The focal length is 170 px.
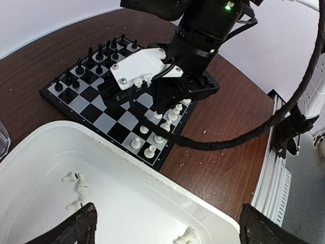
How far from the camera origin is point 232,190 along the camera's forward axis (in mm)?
328

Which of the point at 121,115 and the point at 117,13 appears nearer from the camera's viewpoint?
the point at 121,115

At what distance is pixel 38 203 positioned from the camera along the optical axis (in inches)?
7.70

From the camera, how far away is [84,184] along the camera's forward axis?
0.754 feet

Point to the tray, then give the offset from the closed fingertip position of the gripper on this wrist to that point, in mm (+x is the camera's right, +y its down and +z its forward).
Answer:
(151,178), offset (-20, 12, 117)

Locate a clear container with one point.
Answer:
[2, 139]

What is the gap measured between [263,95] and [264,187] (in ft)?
1.196

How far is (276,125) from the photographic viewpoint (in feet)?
1.576

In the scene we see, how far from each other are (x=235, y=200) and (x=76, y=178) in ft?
0.999

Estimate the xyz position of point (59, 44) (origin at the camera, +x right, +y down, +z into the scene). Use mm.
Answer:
(-295, -226, 365)

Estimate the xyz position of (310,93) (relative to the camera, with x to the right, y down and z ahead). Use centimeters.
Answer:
(33.8, -7.8, 29.9)

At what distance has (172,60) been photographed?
0.618 ft

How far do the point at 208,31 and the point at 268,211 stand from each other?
401 mm

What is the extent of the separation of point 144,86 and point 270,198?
39.6cm

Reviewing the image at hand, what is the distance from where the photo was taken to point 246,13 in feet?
0.479

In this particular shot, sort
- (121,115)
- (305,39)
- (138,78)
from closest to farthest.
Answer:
(138,78) → (121,115) → (305,39)

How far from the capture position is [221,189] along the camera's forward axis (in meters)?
0.320

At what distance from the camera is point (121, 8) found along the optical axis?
56.2cm

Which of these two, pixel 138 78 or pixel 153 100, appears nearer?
pixel 138 78
